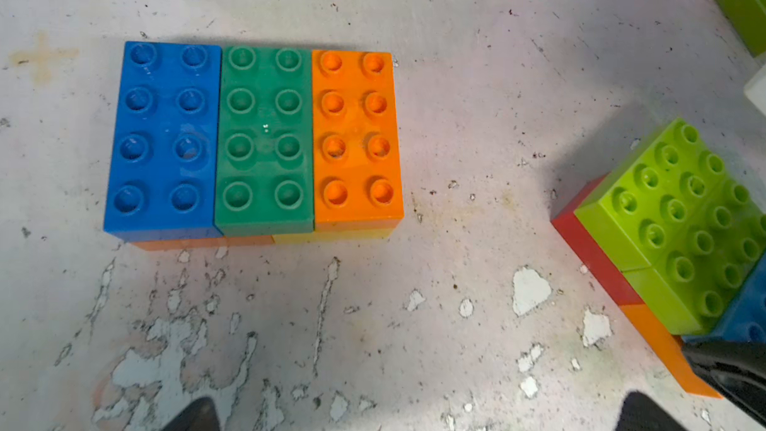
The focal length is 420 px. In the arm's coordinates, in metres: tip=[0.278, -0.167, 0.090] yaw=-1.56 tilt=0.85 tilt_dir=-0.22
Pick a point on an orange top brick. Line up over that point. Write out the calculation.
Orange top brick: at (359, 184)
Going straight down, the gripper lands at: (368, 366)
Gap right in the image ≈ -0.010 m
Gap up in the image ≈ 0.059 m
Image right, in the arm's axes = (cos(yaw), sin(yaw)) = (cos(-1.56), sin(-1.56)) = (0.011, -1.000)
Image up, in the arm's axes = (-sin(yaw), cos(yaw)) = (1.000, 0.011)
Move = gap right × image right + gap up × image up = -0.010 × (0.011, -1.000) + 0.059 × (1.000, 0.011) = (0.059, 0.011) m
Target = tip + move = (0.278, -0.167) + (0.059, 0.011) = (0.337, -0.156) m
Length of the move = √(0.059² + 0.011²) = 0.060 m
Lined up before the move (within 0.02 m)? 0.060 ≥ 0.02, so no
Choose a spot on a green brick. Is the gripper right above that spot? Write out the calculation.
Green brick: at (266, 166)
Going straight down, the gripper lands at: (368, 366)
Gap right in the image ≈ -0.043 m
Gap up in the image ≈ 0.063 m
Image right, in the arm's axes = (cos(yaw), sin(yaw)) = (cos(-1.56), sin(-1.56)) = (0.011, -1.000)
Image up, in the arm's axes = (-sin(yaw), cos(yaw)) = (1.000, 0.011)
Move = gap right × image right + gap up × image up = -0.043 × (0.011, -1.000) + 0.063 × (1.000, 0.011) = (0.063, 0.044) m
Target = tip + move = (0.278, -0.167) + (0.063, 0.044) = (0.341, -0.123) m
Length of the move = √(0.063² + 0.044²) = 0.077 m
Lined up (within 0.02 m)? 0.077 ≥ 0.02, so no
